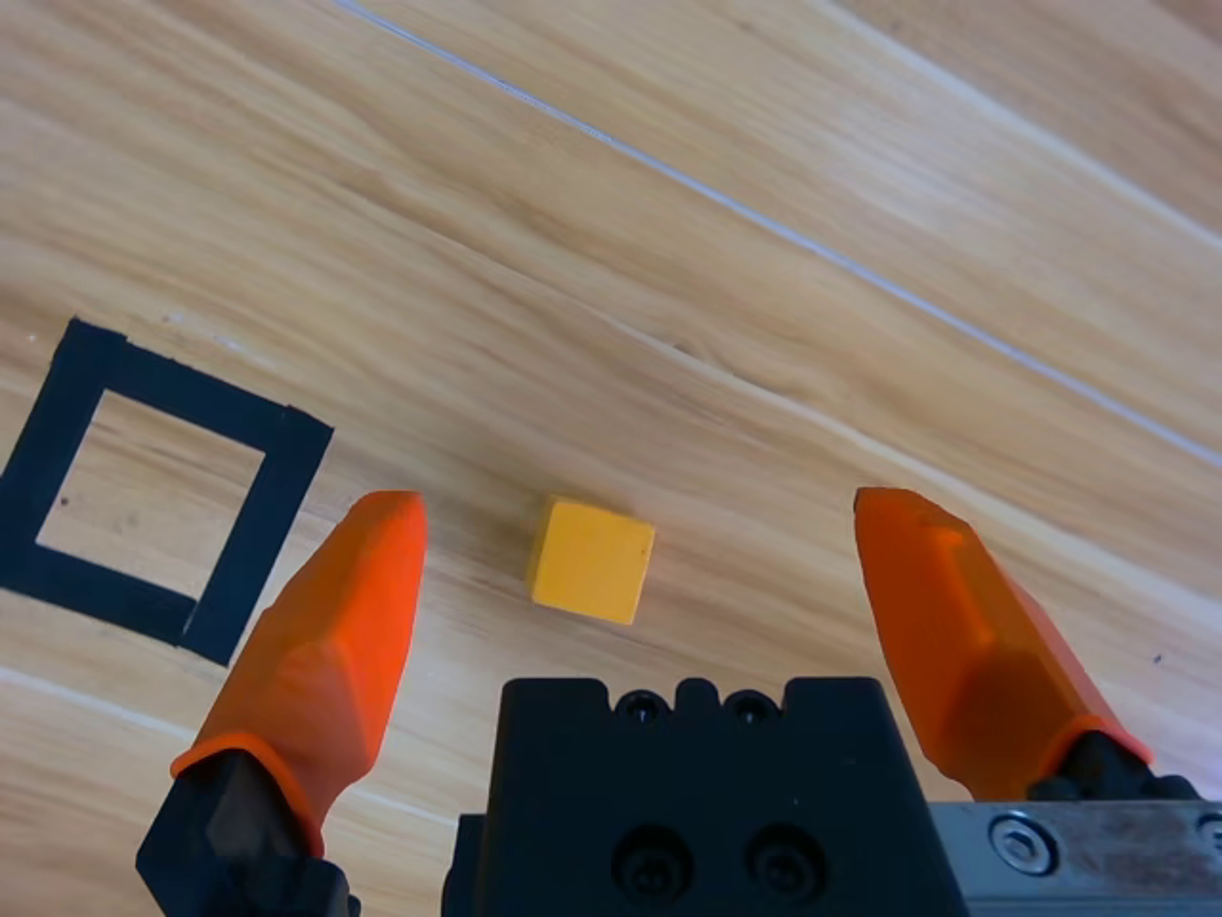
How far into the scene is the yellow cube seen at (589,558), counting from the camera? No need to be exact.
Its depth is about 27 cm.
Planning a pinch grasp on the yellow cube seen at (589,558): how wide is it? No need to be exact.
Something like 4 cm.
